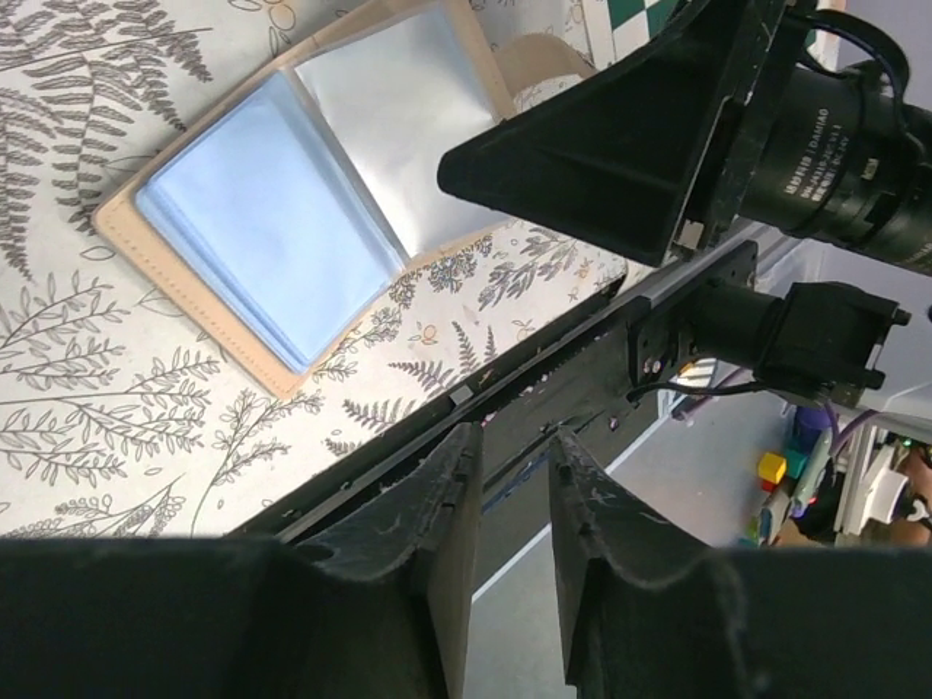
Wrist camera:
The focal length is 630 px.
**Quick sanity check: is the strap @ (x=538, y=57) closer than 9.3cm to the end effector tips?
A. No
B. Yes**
A

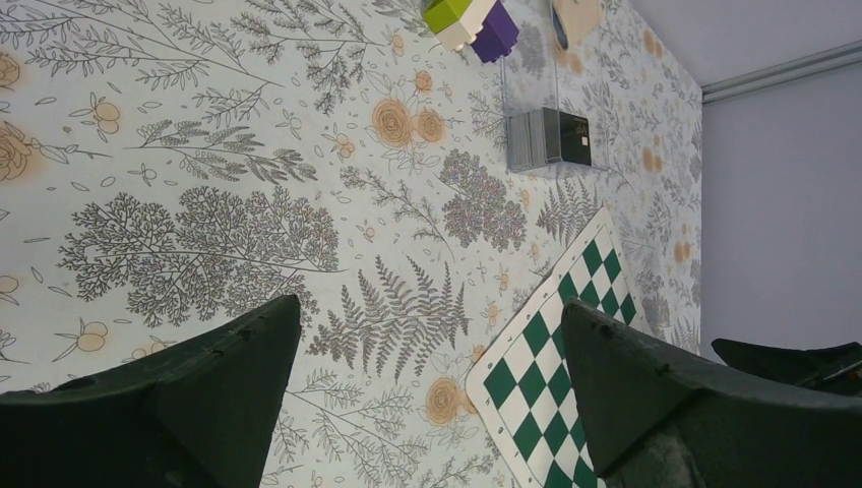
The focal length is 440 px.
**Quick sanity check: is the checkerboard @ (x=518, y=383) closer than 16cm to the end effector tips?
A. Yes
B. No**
B

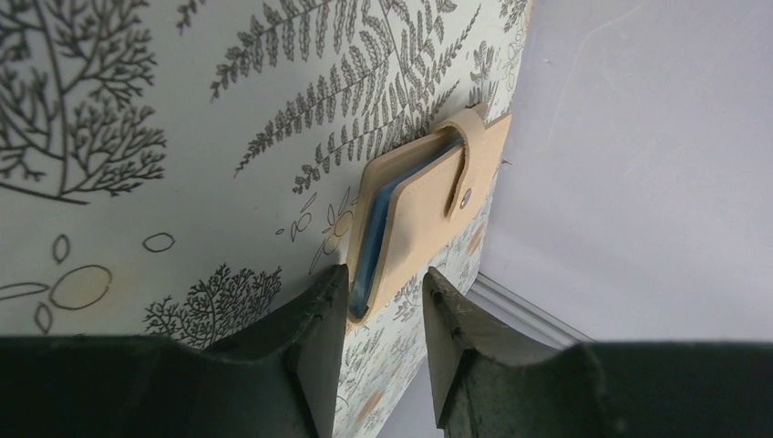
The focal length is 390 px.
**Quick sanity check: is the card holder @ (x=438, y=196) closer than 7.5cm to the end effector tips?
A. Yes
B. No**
A

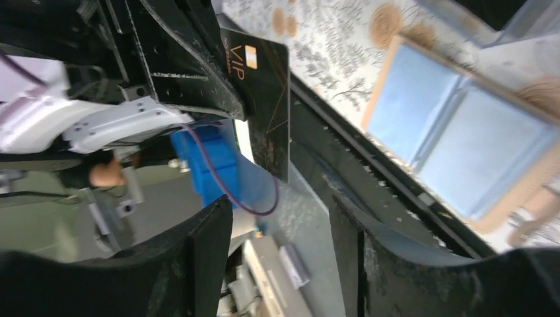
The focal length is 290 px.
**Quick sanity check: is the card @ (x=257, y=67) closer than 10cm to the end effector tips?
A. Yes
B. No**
A

